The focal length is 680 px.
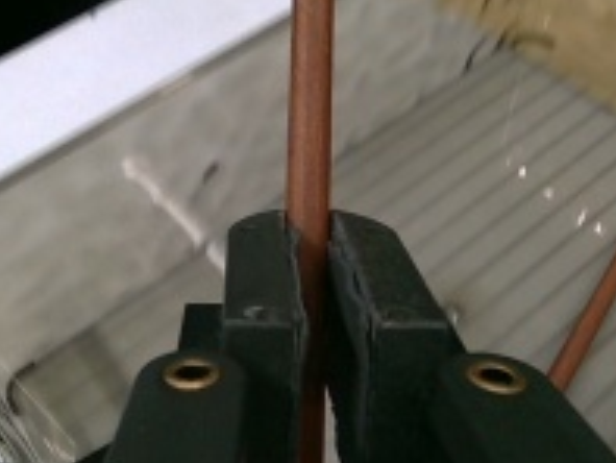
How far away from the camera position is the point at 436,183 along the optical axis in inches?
9.90

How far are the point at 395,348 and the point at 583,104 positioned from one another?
227 millimetres

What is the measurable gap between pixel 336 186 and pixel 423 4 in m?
0.07

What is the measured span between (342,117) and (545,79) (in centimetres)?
9.0

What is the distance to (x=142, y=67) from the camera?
0.30m

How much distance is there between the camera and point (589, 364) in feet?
0.70

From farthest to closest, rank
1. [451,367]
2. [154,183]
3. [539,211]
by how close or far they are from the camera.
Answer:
[539,211]
[154,183]
[451,367]

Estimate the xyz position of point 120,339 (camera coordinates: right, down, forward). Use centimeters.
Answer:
(-6.3, 3.6, 22.2)

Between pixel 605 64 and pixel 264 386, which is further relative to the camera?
pixel 605 64

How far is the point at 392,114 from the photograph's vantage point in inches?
10.52

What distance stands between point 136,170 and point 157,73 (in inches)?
4.55

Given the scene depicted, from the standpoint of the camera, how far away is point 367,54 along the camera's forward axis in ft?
0.77

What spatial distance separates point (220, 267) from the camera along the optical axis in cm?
23.6

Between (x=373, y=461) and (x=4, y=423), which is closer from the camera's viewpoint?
(x=373, y=461)

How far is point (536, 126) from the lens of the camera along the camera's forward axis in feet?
0.87

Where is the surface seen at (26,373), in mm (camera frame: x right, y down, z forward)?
(-92, 47, 215)

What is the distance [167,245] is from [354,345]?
0.513 feet

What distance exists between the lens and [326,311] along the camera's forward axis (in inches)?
3.69

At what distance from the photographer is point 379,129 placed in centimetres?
26.7

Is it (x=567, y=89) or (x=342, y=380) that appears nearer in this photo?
(x=342, y=380)

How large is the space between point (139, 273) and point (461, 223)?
4.40 inches

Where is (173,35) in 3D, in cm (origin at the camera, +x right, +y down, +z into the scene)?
(-6.3, -9.1, 31.1)

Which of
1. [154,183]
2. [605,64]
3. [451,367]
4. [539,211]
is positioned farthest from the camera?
[605,64]
